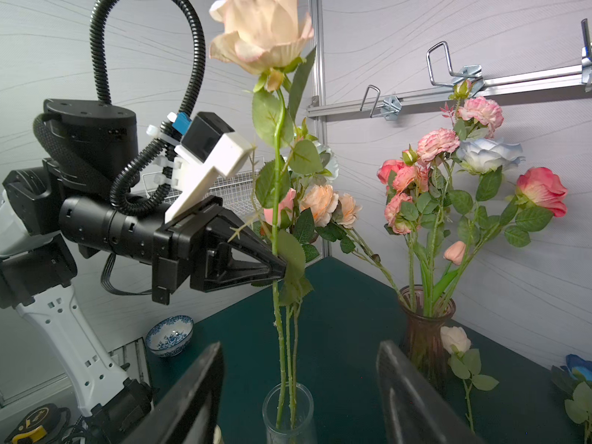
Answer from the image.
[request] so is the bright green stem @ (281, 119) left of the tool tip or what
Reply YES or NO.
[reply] YES
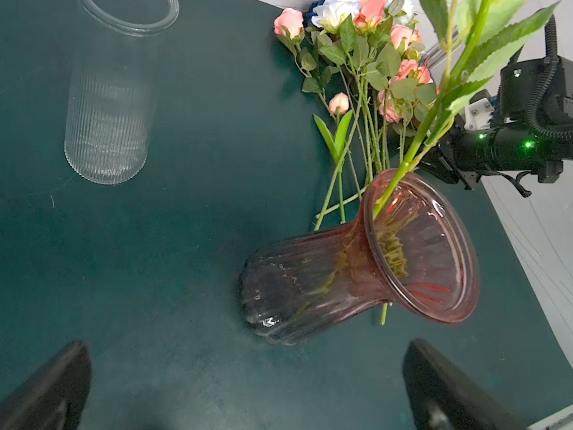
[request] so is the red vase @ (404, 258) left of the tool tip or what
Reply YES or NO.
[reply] NO
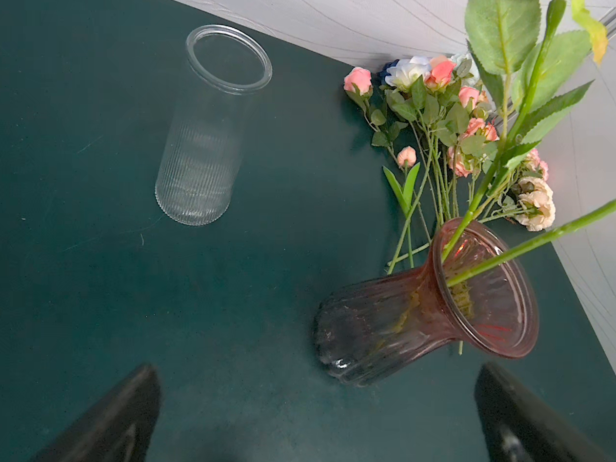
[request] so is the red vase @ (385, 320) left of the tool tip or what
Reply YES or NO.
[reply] NO
